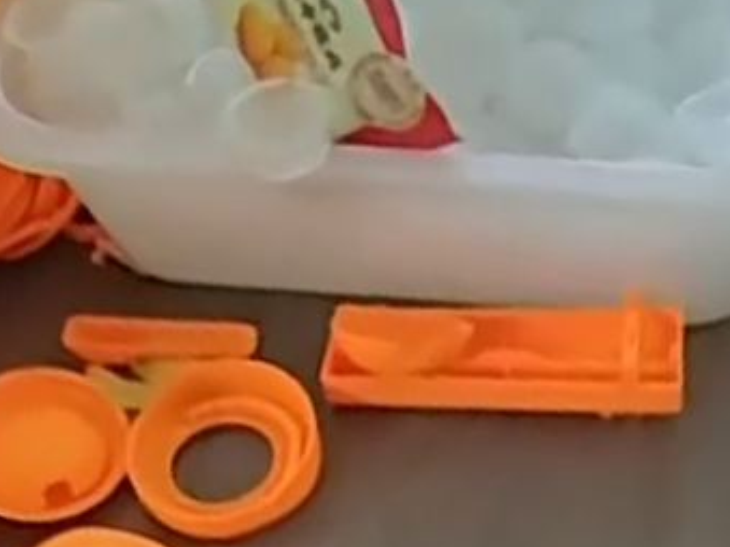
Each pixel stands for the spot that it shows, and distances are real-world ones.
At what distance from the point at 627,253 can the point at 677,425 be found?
0.180 ft

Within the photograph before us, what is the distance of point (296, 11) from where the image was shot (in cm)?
44.9

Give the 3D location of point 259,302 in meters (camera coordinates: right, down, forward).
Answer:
(-0.036, 0.010, 0.542)

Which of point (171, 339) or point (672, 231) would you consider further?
point (171, 339)

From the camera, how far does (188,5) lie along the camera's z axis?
1.655 feet

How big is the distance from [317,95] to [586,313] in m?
0.113

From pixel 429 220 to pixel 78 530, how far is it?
13.5cm

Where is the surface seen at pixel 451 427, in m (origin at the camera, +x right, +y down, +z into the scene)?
(0.027, 0.047, 0.492)

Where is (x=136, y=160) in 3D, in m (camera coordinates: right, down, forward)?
(-0.066, -0.033, 0.462)

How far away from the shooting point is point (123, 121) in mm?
473

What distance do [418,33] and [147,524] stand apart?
0.168 m

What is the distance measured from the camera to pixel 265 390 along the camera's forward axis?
497 mm

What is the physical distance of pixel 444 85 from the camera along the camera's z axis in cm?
47.9

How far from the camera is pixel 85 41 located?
499 millimetres

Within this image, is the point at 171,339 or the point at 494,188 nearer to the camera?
the point at 494,188

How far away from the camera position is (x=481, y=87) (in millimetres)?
481

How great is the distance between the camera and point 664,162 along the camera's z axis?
440 millimetres

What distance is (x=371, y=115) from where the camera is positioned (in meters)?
0.448

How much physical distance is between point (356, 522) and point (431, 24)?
152mm

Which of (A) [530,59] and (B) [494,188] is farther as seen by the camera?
(A) [530,59]

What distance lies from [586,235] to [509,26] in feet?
0.259
